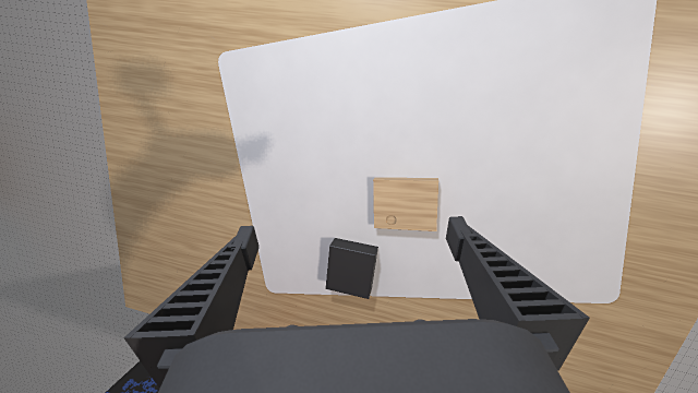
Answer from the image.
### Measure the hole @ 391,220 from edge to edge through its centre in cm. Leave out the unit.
1.5

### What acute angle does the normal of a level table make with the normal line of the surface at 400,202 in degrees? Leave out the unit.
0

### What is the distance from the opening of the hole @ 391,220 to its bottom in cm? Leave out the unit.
0.3

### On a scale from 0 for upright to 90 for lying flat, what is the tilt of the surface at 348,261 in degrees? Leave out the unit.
90

